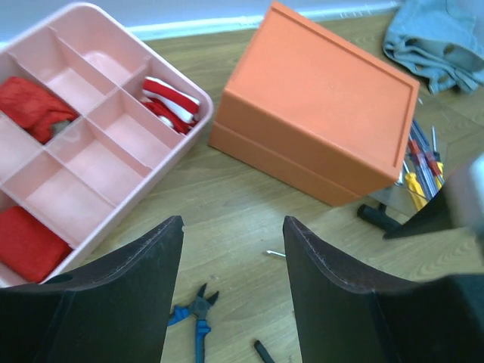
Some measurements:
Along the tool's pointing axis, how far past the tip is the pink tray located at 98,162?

8.2 inches.

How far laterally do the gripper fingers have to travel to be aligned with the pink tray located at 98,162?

Left by 7.8 inches.

